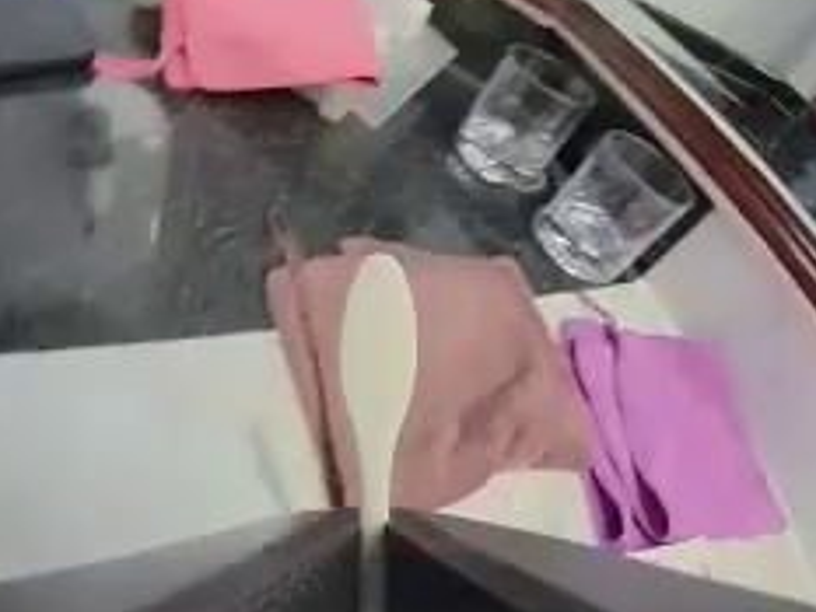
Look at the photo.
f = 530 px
Query: width check, the cup @ (628, 194) vs 12 cm: is it wider
Answer in JSON.
Result: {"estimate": false}
Query: At what distance from the camera does the cup @ (628, 194) appear, in cm? Round it. Answer in JSON.
Result: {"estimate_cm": 34}
